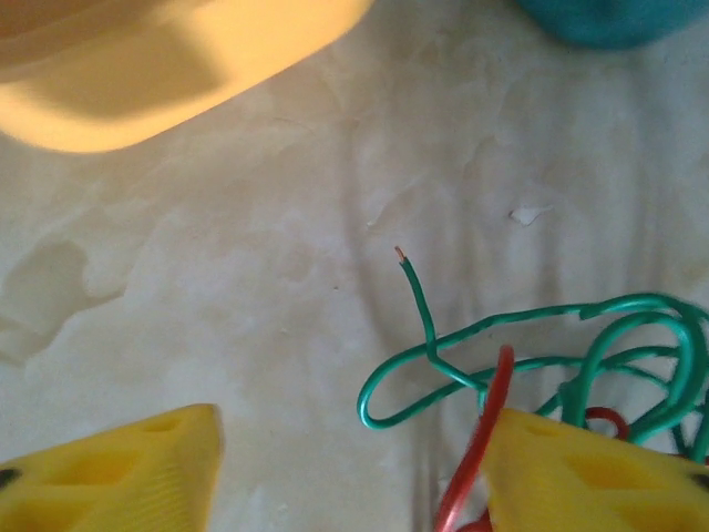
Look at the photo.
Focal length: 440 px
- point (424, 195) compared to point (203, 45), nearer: point (203, 45)
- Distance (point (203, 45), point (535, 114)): 11.7 cm
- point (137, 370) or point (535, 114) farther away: point (535, 114)
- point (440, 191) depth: 15.0 cm
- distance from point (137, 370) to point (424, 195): 10.7 cm
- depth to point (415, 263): 14.5 cm
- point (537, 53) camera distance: 16.1 cm
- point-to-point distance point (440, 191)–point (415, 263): 2.7 cm
